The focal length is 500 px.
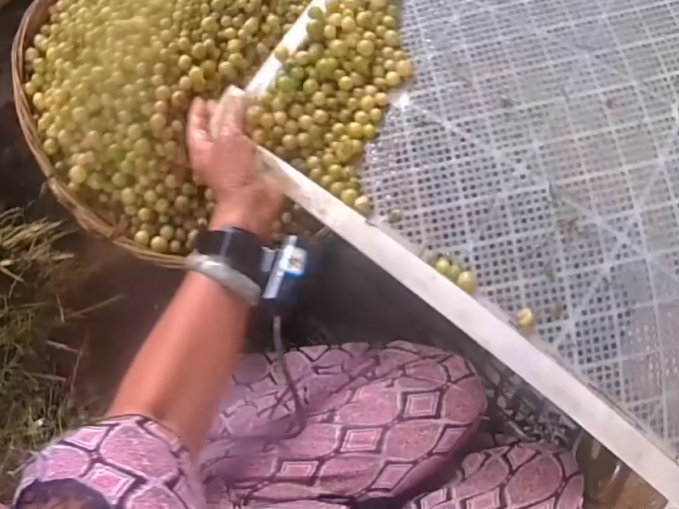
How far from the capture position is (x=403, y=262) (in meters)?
0.423

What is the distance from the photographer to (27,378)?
539mm

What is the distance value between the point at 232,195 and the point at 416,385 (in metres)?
0.255

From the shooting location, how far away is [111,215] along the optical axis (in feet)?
1.752

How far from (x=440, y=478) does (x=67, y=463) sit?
1.329 ft

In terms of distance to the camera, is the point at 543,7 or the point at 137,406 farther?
the point at 543,7

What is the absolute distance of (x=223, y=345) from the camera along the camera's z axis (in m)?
0.373

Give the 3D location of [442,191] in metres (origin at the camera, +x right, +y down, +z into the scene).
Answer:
(0.098, -0.058, 0.461)

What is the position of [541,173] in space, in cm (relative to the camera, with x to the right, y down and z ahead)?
(19.1, -7.1, 43.3)

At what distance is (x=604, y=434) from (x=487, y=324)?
0.137 meters

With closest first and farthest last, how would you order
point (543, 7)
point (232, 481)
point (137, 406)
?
point (137, 406) < point (232, 481) < point (543, 7)

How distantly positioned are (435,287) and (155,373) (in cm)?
23.0

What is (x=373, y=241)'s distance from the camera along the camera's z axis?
43.6 cm

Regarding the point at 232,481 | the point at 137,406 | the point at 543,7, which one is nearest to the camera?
the point at 137,406

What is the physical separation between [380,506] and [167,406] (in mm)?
324

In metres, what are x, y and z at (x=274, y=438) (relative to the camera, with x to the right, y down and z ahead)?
(-0.057, 0.178, 0.452)

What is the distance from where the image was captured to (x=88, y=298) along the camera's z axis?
64.1 centimetres

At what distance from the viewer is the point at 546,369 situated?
363mm

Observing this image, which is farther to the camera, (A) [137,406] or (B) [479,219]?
(B) [479,219]

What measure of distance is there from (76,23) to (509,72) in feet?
1.718

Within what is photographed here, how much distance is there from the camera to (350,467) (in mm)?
428

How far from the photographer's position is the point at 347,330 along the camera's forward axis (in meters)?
0.788
